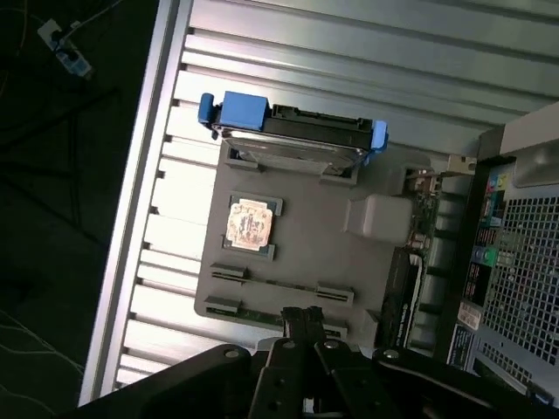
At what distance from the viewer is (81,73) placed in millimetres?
1195

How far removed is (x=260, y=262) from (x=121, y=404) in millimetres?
284

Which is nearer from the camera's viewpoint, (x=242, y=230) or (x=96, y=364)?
(x=242, y=230)

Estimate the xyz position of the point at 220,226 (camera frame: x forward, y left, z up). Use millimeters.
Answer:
(362, 61, -13)

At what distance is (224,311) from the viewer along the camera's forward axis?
341 mm

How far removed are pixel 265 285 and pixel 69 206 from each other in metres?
1.120

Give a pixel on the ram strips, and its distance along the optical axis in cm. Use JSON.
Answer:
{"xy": [266, 316], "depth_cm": 35.3}

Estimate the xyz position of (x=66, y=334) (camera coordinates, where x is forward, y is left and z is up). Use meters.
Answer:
(1.246, 0.775, -0.443)

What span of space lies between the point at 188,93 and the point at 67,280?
1.138 meters

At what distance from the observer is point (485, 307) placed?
0.297 metres

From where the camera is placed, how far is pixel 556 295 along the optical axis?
223 millimetres

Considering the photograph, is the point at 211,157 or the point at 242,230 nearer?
the point at 242,230

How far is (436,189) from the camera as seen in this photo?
277 mm

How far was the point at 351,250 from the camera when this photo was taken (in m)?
0.354

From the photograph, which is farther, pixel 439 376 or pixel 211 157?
pixel 211 157

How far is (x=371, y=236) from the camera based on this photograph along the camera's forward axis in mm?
221

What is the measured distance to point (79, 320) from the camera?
1.232 metres

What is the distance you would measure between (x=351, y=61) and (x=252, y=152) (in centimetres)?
17.8
